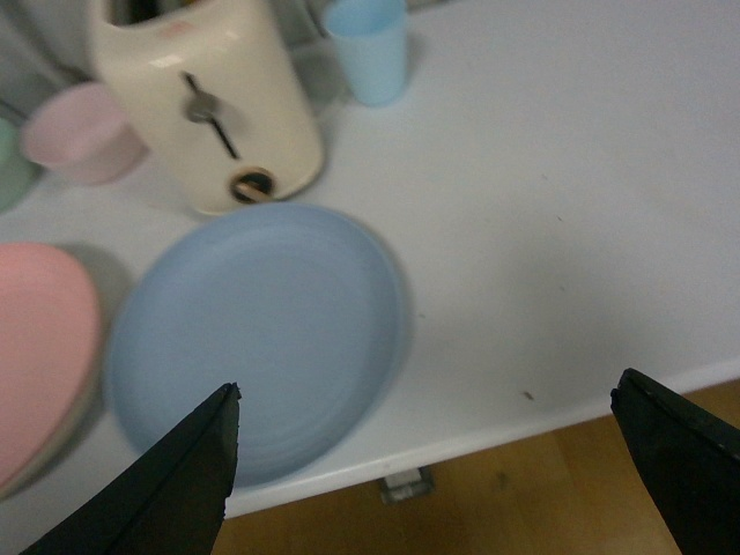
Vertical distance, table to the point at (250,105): 11.1 cm.
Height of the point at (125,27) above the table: 16.3 cm.
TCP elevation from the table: 22.5 cm.
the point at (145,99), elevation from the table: 14.2 cm.
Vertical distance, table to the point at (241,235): 1.6 cm.
